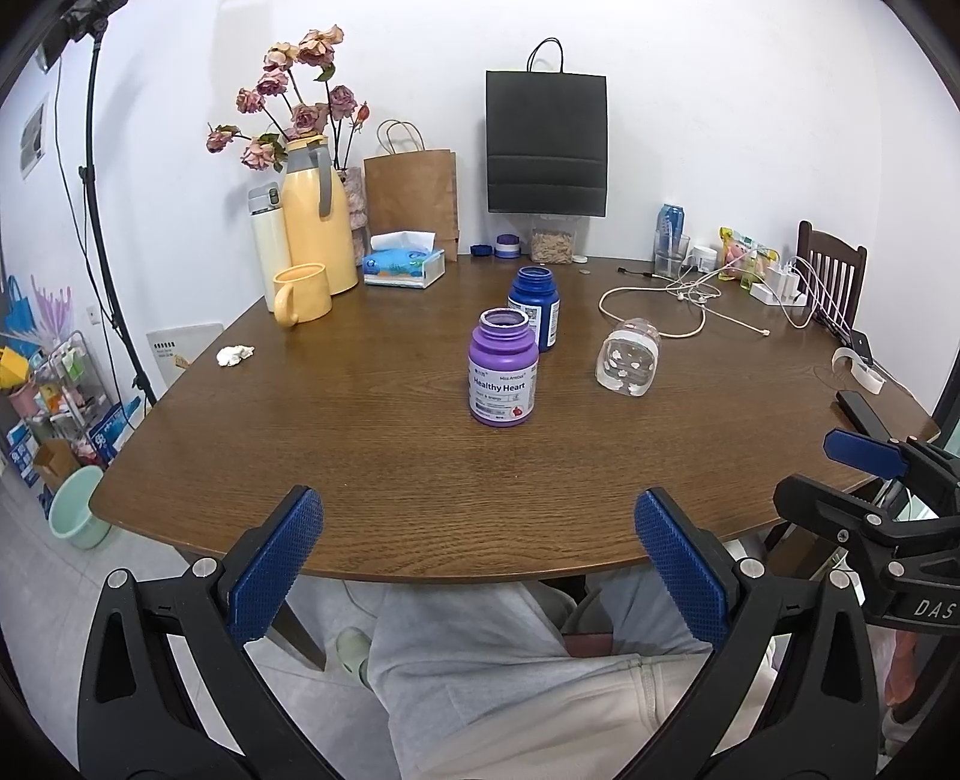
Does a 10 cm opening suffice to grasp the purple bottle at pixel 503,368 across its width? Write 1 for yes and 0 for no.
1

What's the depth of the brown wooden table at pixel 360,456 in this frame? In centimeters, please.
31.5 cm

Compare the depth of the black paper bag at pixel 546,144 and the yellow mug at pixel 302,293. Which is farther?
The black paper bag

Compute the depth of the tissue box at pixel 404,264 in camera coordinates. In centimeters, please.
64.3 cm

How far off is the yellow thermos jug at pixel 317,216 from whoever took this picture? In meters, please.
0.557 m

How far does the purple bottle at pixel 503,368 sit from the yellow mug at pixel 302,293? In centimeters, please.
39.5 cm

